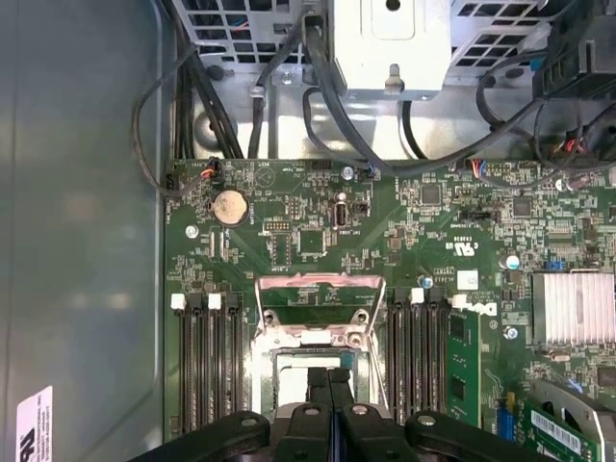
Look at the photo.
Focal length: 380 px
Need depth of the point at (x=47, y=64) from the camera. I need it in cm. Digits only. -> 12.1
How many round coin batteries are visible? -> One
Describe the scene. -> A green circuit board sits inside an open metal computer case, with memory slots on both sides of a central processor socket whose metal frame is raised. Dark cables run across the top near a white metal box, and a silver finned heatsink is on the right. The black gripper reaches in from the bottom, over the socket.
